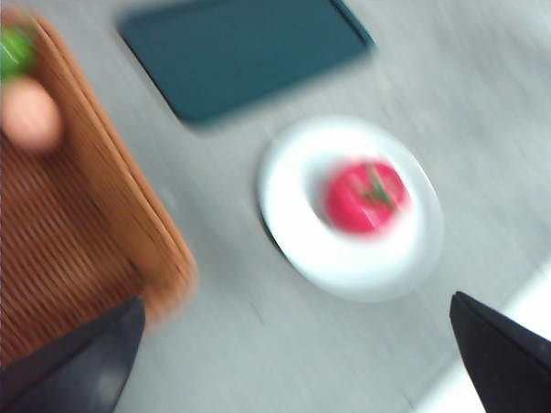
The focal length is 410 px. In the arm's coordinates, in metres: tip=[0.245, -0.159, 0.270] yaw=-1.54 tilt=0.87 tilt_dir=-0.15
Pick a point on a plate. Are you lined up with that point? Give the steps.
Plate: at (292, 224)
Going straight down, the gripper lands at: (235, 385)
Error right in the picture: about 0.043 m
Error up in the picture: about 0.143 m
Picture right, in the arm's axes = (cos(yaw), sin(yaw)) = (cos(-1.54), sin(-1.54)) = (0.031, -1.000)
Picture up, in the arm's axes = (-sin(yaw), cos(yaw)) = (1.000, 0.031)
Move = error right * picture right + error up * picture up = 0.043 * (0.031, -1.000) + 0.143 * (1.000, 0.031) = (0.144, -0.039) m
New position = tip + move = (0.245, -0.159) + (0.144, -0.039) = (0.389, -0.198) m
Length of the move = sqrt(0.144^2 + (-0.039)^2) = 0.149 m
Lined up (within 0.02 m)? 0.149 >= 0.02, so no
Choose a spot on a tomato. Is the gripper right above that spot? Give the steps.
Tomato: at (366, 196)
Going straight down, the gripper lands at: (235, 385)
Error right in the picture: about 0.102 m
Error up in the picture: about 0.152 m
Picture right, in the arm's axes = (cos(yaw), sin(yaw)) = (cos(-1.54), sin(-1.54)) = (0.031, -1.000)
Picture up, in the arm's axes = (-sin(yaw), cos(yaw)) = (1.000, 0.031)
Move = error right * picture right + error up * picture up = 0.102 * (0.031, -1.000) + 0.152 * (1.000, 0.031) = (0.155, -0.097) m
New position = tip + move = (0.245, -0.159) + (0.155, -0.097) = (0.400, -0.256) m
Length of the move = sqrt(0.155^2 + (-0.097)^2) = 0.183 m
Lined up (within 0.02 m)? 0.183 >= 0.02, so no
